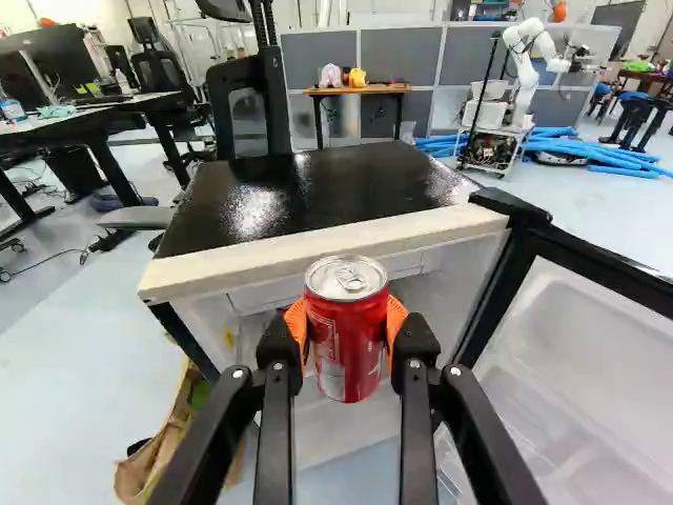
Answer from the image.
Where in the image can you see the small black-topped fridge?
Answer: (x=305, y=195)
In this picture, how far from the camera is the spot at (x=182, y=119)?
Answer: 2375mm
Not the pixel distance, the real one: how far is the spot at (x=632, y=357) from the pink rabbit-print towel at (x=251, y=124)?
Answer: I don't see a pink rabbit-print towel.
